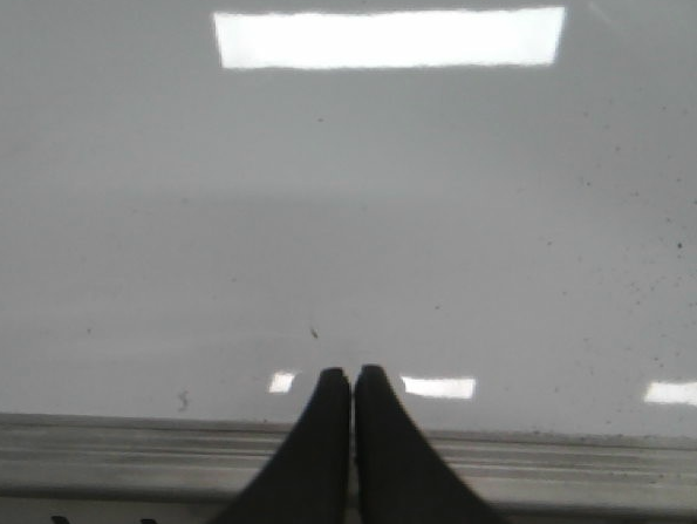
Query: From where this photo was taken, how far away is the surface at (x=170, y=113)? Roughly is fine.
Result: About 202 mm from the camera.
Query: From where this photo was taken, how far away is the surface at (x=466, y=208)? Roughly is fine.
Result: About 196 mm from the camera.
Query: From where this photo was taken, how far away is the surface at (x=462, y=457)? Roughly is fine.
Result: About 193 mm from the camera.
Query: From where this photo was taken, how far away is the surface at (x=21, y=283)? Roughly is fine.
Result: About 196 mm from the camera.
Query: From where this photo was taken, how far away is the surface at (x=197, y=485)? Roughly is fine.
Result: About 195 mm from the camera.
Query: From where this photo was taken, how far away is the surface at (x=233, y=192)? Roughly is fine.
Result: About 197 mm from the camera.
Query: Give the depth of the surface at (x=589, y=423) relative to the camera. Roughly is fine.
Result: 191 mm from the camera.
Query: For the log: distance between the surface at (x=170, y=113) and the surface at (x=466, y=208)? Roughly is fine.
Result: My estimate is 108 mm.
